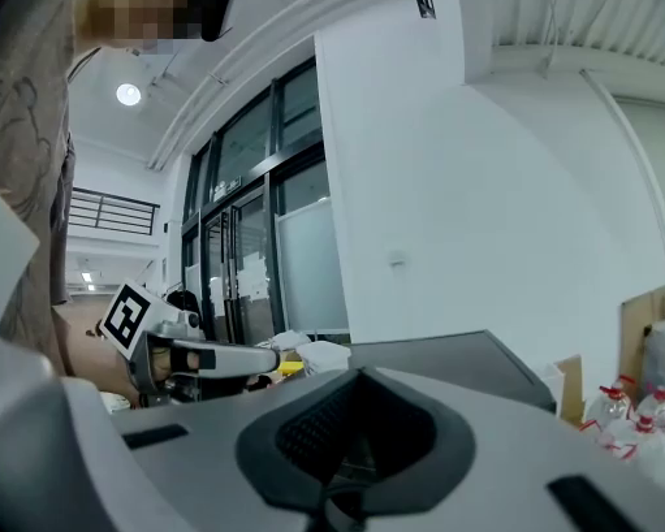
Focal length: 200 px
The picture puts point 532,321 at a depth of 685 millimeters.
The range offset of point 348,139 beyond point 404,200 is 242 millimeters.
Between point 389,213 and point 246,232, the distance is 1958 millimeters.
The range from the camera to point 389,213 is 1138 millimeters.
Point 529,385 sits 197 millimeters from the camera.
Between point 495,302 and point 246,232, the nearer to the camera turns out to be point 495,302.
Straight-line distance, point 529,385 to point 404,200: 1081 millimeters.
